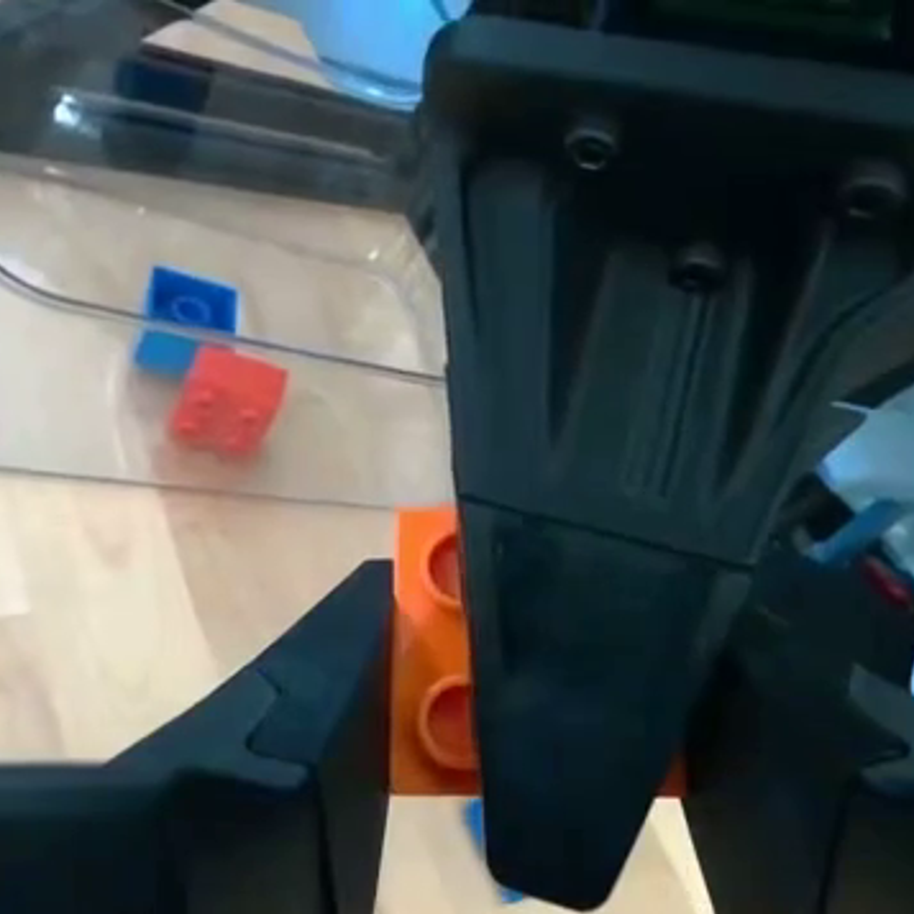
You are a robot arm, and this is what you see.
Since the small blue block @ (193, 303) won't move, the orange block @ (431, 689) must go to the left in the image to meet it.
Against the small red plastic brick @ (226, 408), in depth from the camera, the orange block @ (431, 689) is closer.
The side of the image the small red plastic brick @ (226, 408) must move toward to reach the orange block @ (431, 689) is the right.
